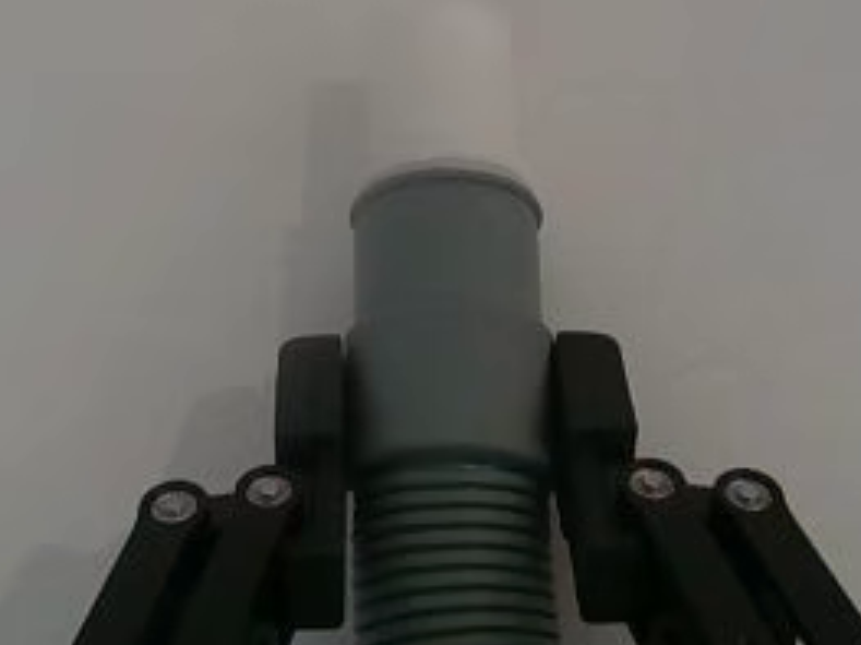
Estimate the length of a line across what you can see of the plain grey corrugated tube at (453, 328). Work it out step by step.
Real span ≈ 2.3 cm
Edges: (352, 331), (542, 326)
Span in the image = √((542 − 352)² + (331 − 326)²) = 190 px
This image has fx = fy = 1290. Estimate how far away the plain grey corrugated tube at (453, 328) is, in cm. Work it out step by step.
Depth = focal length × real span ÷ span in the image = 1290 × 2.3 ÷ 190 = 15.6 cm
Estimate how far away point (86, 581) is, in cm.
15.4
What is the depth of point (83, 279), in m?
0.169
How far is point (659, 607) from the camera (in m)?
0.137
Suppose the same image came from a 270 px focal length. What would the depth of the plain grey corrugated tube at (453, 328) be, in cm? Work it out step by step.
Depth = focal length × real span ÷ span in the image = 270 × 2.3 ÷ 190 = 3.3 cm
